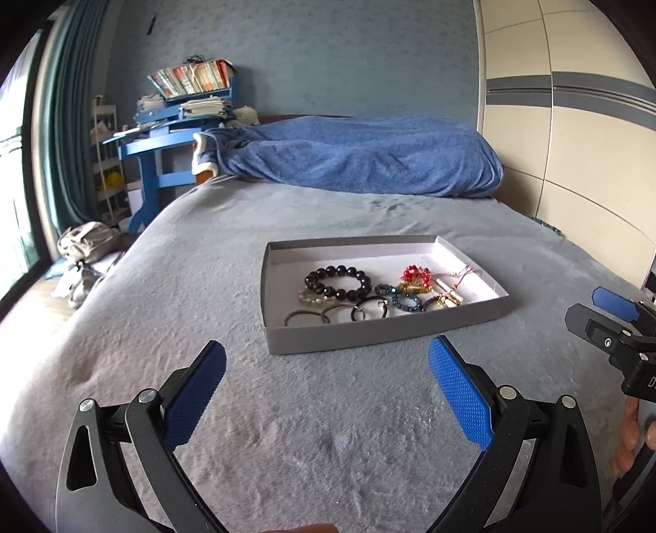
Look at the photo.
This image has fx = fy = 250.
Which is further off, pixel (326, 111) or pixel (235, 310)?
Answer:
pixel (326, 111)
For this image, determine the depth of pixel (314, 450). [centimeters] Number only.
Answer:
14.7
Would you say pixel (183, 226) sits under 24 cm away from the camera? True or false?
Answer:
False
